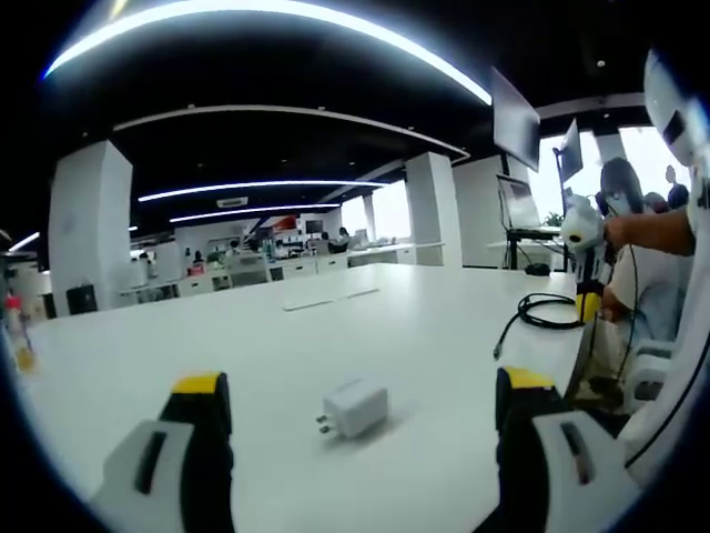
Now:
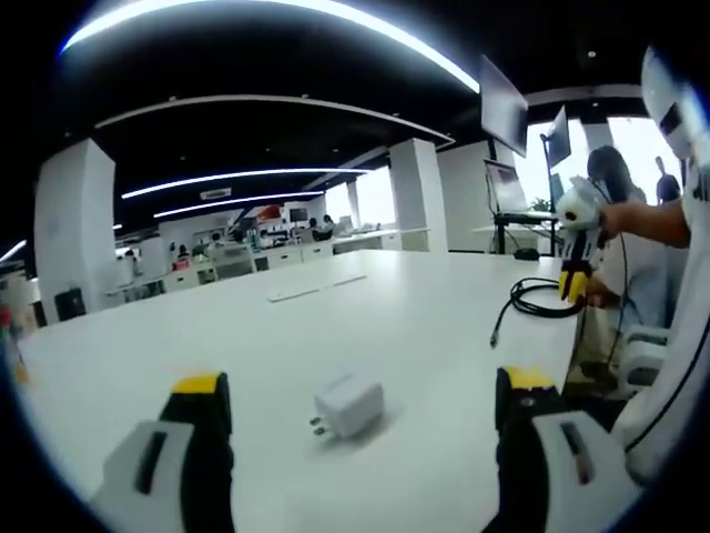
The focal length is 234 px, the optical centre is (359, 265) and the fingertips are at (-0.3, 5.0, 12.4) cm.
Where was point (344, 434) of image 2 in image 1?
[349, 434]
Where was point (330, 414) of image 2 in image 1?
[336, 414]
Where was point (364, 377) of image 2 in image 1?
[372, 382]
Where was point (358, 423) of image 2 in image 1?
[364, 425]
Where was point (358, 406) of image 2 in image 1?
[364, 407]
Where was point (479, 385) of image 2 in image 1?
[481, 394]
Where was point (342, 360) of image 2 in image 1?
[351, 367]
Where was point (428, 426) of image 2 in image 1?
[431, 431]
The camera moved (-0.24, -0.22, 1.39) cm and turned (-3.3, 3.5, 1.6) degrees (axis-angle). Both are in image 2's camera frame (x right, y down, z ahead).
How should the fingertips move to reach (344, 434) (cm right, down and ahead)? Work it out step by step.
Same point in image 1: (349, 434)
Lens distortion: large, but it has little effect on this depth
With the camera's turn undone = (349, 434) rotated by (3.3, -3.5, -1.6) degrees = (340, 415)
Parallax in y = 415 - 434 = -19 px
Pixels from centre = 415 - 265 = 150 px
Depth = (focal length * move down - pixels from centre * move ahead) / parallax = (234 * (-0.22) - 150 * 1.39) / (-19) = (-51.48 - 208.5) / (-19) = -259.98 / (-19) = 13.7 cm
Right of the camera ~ -1.1 cm
Down from the camera ~ 12.3 cm
From the fingertips = (right, down, depth) - fingertips = (-1.1, 12.3, 13.7) - (-0.3, 5.0, 12.4) = (-0.8, 7.3, 1.3) cm
Would closing now pinch that exact spot? no
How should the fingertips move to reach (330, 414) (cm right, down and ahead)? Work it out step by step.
Same point in image 1: (336, 414)
Lens distortion: large, but it has little effect on this depth
With the camera's turn undone = (336, 414) rotated by (3.3, -3.5, -1.6) degrees = (326, 397)
Parallax in y = 397 - 414 = -17 px
Pixels from centre = 397 - 265 = 132 px
Depth = (focal length * move down - pixels from centre * move ahead) / parallax = (234 * (-0.22) - 132 * 1.39) / (-17) = (-51.48 - 183.48) / (-17) = -234.96 / (-17) = 13.8 cm
Right of the camera ~ -2.1 cm
Down from the camera ~ 10.4 cm
From the fingertips = (right, down, depth) - fingertips = (-2.1, 10.4, 13.8) - (-0.3, 5.0, 12.4) = (-1.8, 5.4, 1.4) cm
Would closing now pinch that exact spot? no
